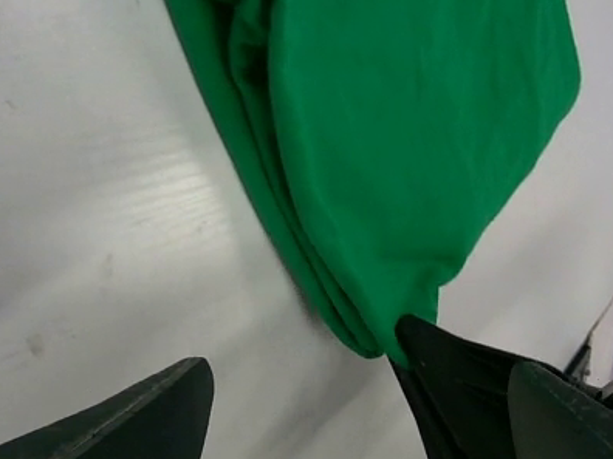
> Tell me the sideways distance I'd have to cover to line up with the green cloth at column 386, row 73.
right: 0.006m
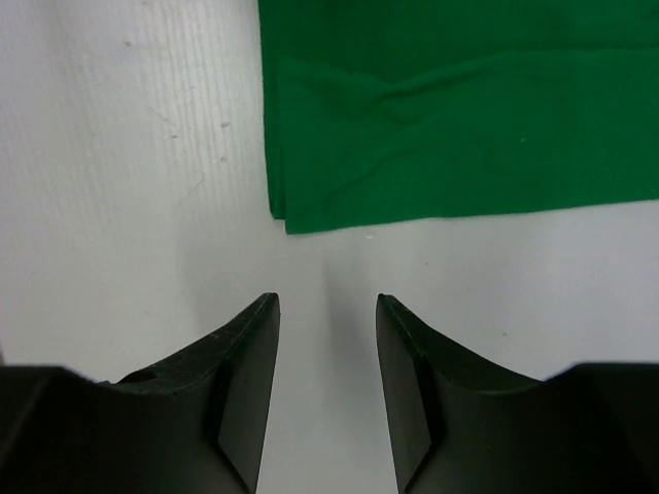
> Tell me the sideways distance I'd have to cover to line up with the green cloth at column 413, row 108.
A. right: 0.043m
B. left: 0.043m
A
